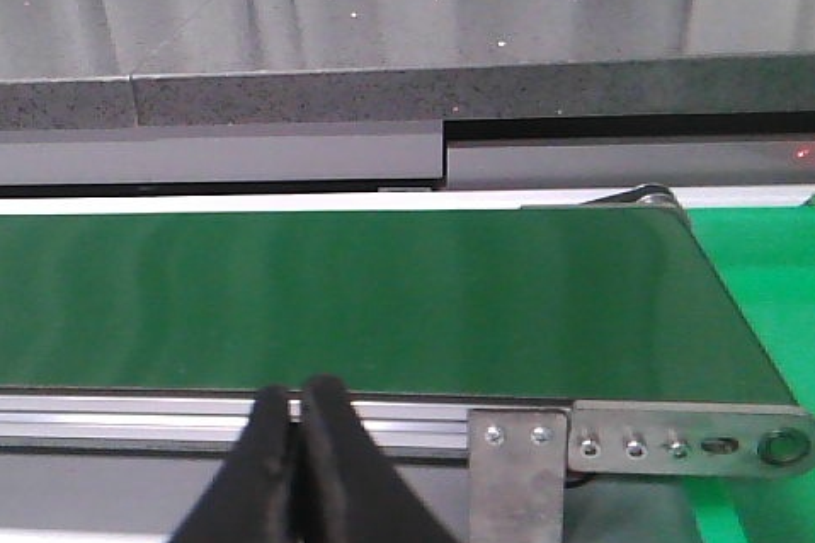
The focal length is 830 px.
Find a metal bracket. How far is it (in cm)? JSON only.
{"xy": [518, 484], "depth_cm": 28.6}
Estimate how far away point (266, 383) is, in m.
0.30
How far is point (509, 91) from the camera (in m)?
0.52
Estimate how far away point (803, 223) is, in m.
0.43
